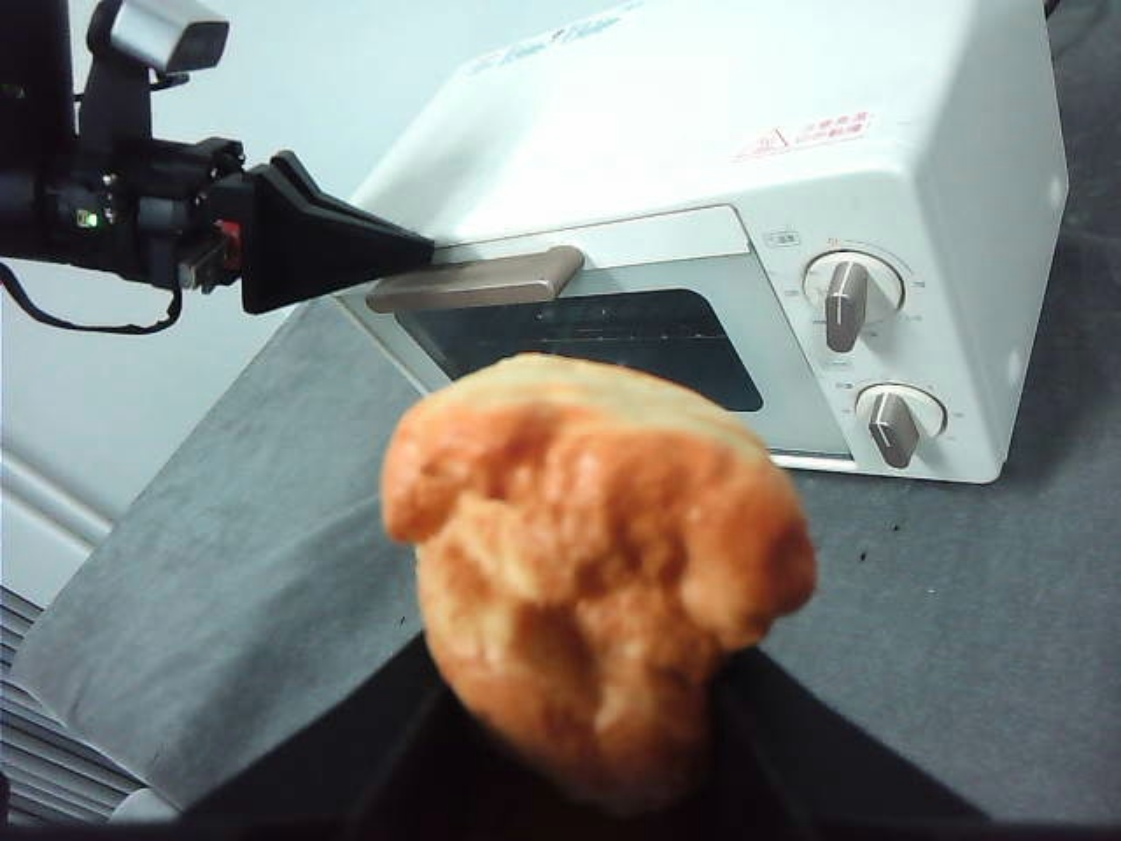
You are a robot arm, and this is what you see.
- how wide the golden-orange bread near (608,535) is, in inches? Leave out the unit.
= 1.7
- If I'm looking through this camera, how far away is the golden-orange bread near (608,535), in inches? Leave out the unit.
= 3.1
